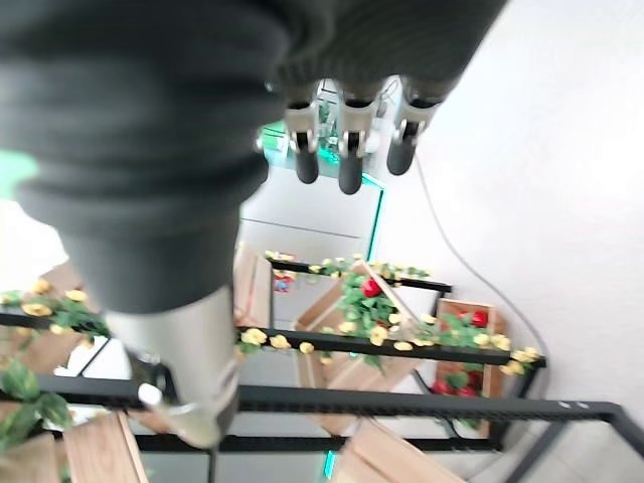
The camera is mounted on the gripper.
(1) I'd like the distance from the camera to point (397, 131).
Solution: Roughly 6.3 inches
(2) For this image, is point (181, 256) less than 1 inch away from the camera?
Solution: No
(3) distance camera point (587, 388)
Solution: Roughly 26.8 inches
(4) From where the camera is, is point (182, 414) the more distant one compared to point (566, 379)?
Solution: No
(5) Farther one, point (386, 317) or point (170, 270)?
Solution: Point (386, 317)
